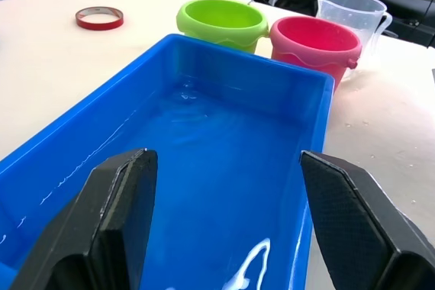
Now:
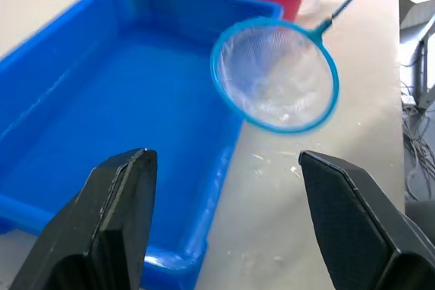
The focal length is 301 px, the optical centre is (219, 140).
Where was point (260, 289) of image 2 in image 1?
out of view
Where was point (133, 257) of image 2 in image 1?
on the gripper
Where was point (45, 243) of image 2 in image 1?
on the gripper
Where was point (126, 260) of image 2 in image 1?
on the gripper
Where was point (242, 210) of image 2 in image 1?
out of view
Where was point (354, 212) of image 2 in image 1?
on the gripper
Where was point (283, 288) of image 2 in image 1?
out of view
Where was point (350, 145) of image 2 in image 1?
hidden
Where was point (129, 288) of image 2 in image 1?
on the gripper
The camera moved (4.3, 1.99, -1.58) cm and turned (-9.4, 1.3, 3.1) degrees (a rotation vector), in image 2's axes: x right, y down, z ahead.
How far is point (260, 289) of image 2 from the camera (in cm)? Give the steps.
Same point in image 1: out of view, so can't triangulate
Depth ≈ 20.9 cm
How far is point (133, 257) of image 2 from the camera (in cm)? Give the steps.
Same point in image 1: it moves with the camera, so can't triangulate
Depth ≈ 6.6 cm
